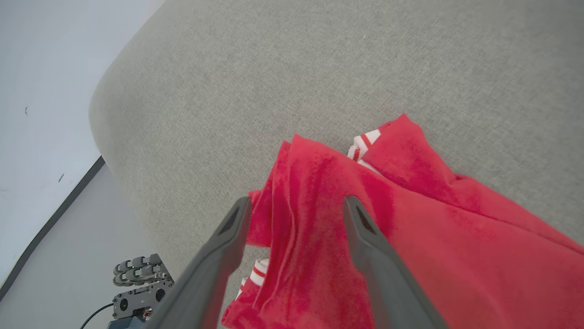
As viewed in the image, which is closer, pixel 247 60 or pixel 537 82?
pixel 537 82

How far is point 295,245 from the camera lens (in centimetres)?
13.1

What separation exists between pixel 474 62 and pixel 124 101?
16.91 inches

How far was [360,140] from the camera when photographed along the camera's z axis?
0.534 feet

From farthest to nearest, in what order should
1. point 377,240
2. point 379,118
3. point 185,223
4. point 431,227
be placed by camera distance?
point 185,223 → point 379,118 → point 431,227 → point 377,240

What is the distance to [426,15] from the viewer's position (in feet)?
0.616

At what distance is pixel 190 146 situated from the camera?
249 mm

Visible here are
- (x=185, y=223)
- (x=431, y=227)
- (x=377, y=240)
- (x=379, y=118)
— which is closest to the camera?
(x=377, y=240)

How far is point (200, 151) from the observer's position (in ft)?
0.787

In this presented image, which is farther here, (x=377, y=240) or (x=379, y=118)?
(x=379, y=118)

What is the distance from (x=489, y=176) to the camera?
5.33 inches

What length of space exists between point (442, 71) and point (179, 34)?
350 mm

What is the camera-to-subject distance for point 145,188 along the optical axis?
0.267m

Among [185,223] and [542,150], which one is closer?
[542,150]

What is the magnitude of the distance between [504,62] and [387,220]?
0.478ft

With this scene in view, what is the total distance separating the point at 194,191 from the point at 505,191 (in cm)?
25.0

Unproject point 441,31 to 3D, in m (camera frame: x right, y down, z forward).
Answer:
(0.122, -0.107, 0.178)

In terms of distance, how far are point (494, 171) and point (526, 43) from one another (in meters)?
0.106

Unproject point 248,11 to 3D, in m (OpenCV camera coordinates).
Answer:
(-0.055, -0.194, 0.284)

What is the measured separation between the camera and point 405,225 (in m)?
0.123

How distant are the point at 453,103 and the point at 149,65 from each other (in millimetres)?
389

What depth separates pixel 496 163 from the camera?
136 mm

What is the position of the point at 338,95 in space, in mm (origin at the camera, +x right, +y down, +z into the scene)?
(40, -58, 190)
